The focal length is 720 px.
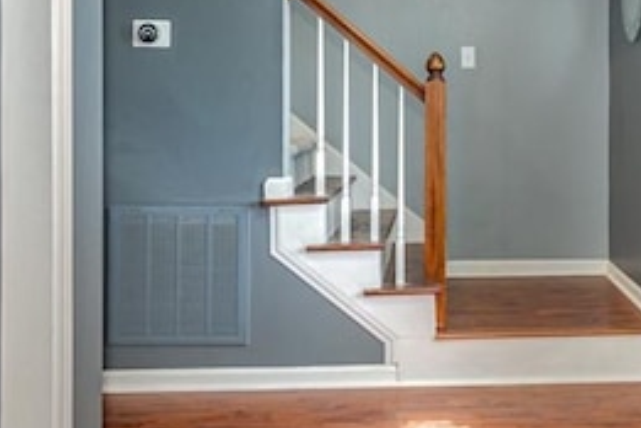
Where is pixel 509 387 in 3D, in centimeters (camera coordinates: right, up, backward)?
(80, -72, -299)

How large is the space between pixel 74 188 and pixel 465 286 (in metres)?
2.52

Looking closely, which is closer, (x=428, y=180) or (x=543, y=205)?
(x=428, y=180)

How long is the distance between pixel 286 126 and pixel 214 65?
1.26 feet

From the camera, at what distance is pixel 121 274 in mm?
3253

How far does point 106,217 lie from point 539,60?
8.12ft

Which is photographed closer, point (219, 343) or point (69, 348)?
point (69, 348)

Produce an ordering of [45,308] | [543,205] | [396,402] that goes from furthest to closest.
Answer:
[543,205], [396,402], [45,308]

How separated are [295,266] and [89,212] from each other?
1214 millimetres

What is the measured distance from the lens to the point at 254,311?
3.18 m

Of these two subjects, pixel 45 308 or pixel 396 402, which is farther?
pixel 396 402

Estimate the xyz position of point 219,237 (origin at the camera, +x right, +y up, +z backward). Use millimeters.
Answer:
(-386, -83, -3167)

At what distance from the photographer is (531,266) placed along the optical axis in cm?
419

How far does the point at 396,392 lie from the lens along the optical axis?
303 cm

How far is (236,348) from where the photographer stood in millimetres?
3212

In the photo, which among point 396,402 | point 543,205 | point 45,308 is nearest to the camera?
point 45,308

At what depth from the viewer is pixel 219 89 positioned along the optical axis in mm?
3108

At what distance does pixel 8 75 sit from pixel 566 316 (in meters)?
2.44

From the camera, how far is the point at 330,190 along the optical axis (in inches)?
136

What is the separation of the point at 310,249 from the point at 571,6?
2.23 metres

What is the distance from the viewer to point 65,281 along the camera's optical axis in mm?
1897

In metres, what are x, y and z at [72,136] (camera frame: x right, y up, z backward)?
(-0.57, 0.20, -1.89)

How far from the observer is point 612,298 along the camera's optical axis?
3496mm
